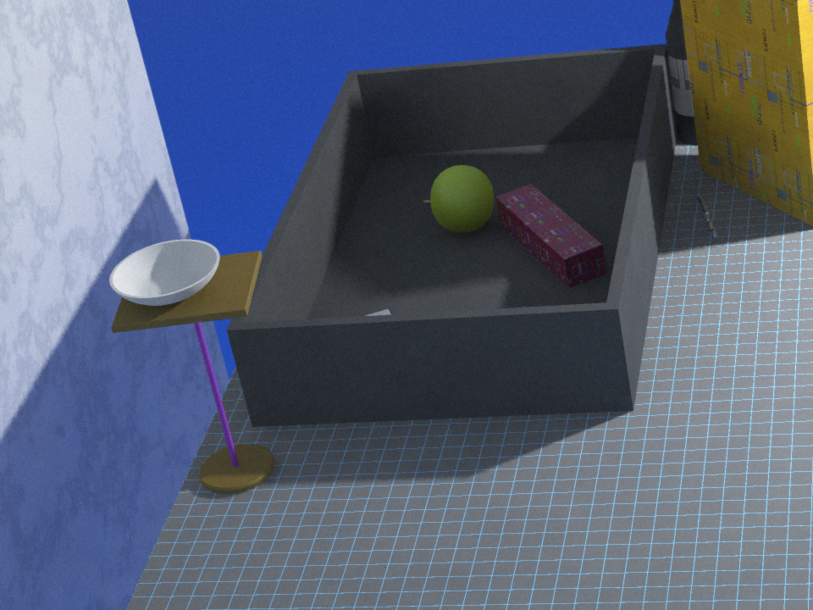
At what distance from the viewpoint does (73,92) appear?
250.8 centimetres

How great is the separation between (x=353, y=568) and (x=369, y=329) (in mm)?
262

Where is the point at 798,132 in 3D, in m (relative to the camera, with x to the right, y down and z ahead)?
(0.426, -0.188, 2.223)

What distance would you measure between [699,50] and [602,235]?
0.781ft

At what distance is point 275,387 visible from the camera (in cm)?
209.8

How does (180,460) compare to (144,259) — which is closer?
(144,259)

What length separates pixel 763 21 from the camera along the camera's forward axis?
219.6 centimetres

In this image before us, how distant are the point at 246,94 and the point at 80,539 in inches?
103.21

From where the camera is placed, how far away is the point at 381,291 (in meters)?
2.32

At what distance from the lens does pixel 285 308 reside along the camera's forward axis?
2.22 meters

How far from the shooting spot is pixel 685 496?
6.225 feet

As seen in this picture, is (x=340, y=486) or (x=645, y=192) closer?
(x=340, y=486)

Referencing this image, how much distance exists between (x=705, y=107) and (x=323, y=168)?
44.9 cm

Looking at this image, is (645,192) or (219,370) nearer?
(645,192)

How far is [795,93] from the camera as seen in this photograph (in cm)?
219.8

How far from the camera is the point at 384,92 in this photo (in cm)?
255.9

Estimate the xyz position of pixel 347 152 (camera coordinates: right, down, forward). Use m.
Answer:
(-0.072, -0.186, 2.493)
